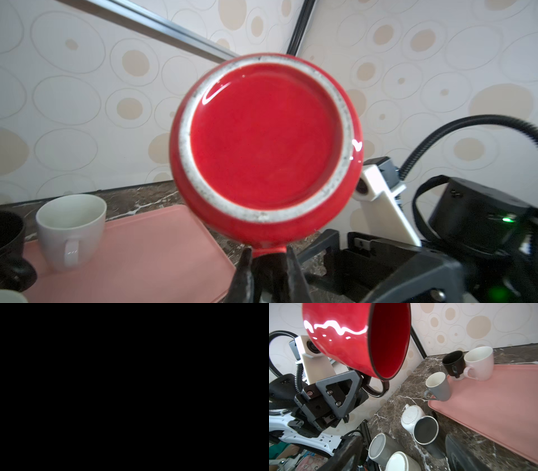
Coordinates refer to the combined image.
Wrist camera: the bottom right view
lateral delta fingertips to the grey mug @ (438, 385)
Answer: right by 0.128 m
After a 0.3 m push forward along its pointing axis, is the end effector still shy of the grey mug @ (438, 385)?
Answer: no
